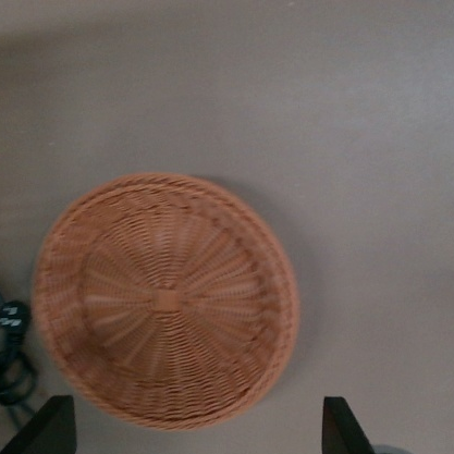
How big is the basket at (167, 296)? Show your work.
True size ≈ 29.0 cm
Edges: (96, 188), (236, 414)
Size in pixels = √((236 - 96)² + (414 - 188)²) = 266 px
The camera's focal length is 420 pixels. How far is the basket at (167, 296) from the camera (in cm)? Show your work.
Depth = focal length × true size / size in pixels = 420 × 29.0 / 266 = 45.8 cm
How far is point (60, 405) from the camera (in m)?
0.137
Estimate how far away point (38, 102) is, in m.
0.476
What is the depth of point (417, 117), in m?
0.447
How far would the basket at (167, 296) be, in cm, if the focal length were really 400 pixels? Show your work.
Depth = focal length × true size / size in pixels = 400 × 29.0 / 266 = 43.6 cm
